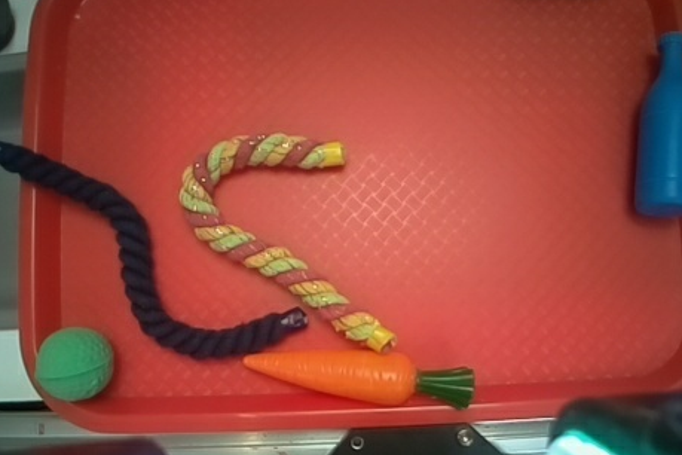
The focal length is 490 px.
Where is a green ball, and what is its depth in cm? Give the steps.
Pixel: (73, 365)
Edges: (36, 365), (113, 365)
Size in pixels = 113 − 36 = 77 px
Physical size ≈ 4.2 cm
Depth = focal length × physical size / size in pixels = 490 × 4.2 / 77 = 26.7 cm
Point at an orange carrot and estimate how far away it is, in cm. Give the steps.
Pixel: (348, 375)
Edges: (251, 369), (473, 384)
Size in pixels = √((473 − 251)² + (384 − 369)²) = 223 px
Physical size ≈ 12.9 cm
Depth = focal length × physical size / size in pixels = 490 × 12.9 / 223 = 28.3 cm
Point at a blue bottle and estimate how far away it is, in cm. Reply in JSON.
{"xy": [669, 134], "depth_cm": 28.1}
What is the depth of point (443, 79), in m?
0.310
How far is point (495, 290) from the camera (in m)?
0.302
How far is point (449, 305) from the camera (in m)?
0.300
